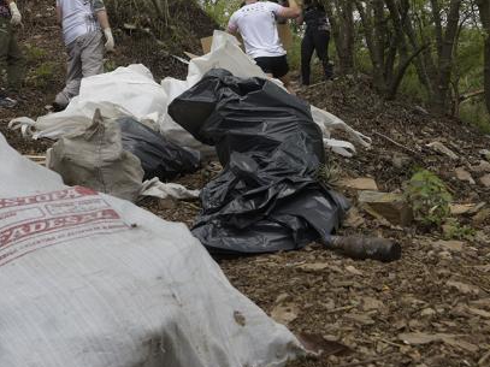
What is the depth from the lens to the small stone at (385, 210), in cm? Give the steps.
Edges: (358, 200), (411, 212)
Physical size across the line of sight: about 26.2 cm
Size in pixels = sqrt((411 - 358)^2 + (212 - 200)^2) = 54 px
Focal length: about 690 px
Distance from the camera = focal length * physical size / size in pixels = 690 * 26.2 / 54 = 334.8 cm
